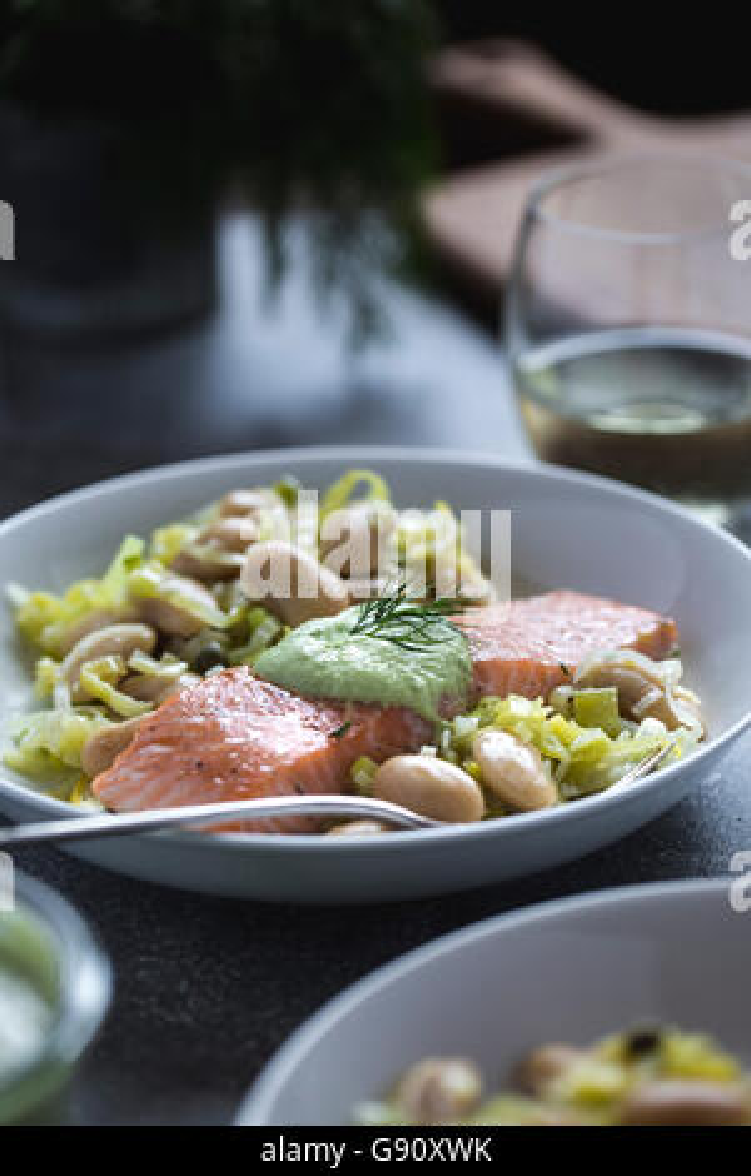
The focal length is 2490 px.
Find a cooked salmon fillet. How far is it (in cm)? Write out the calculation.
Pixel: (329, 736)
Opposite edges: (93, 791), (669, 621)
Size in the image = sqrt((669 - 93)**2 + (791 - 621)**2) = 601 px
Real size ~ 16.2 cm
Depth = focal length * real size / size in the image = 2490 * 16.2 / 601 = 67.1 cm
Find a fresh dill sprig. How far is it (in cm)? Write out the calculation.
Pixel: (406, 619)
Opposite edges: (356, 621), (461, 609)
Size in the image = sqrt((461 - 356)**2 + (621 - 609)**2) = 106 px
Real size ~ 3.0 cm
Depth = focal length * real size / size in the image = 2490 * 3.0 / 106 = 70.5 cm
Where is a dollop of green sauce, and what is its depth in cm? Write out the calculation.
Pixel: (371, 664)
Opposite edges: (261, 656), (471, 674)
Size in the image = sqrt((471 - 261)**2 + (674 - 656)**2) = 211 px
Real size ~ 5.8 cm
Depth = focal length * real size / size in the image = 2490 * 5.8 / 211 = 68.4 cm
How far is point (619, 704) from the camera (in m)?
0.709
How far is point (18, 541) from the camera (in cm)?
78.6
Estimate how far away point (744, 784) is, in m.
0.715
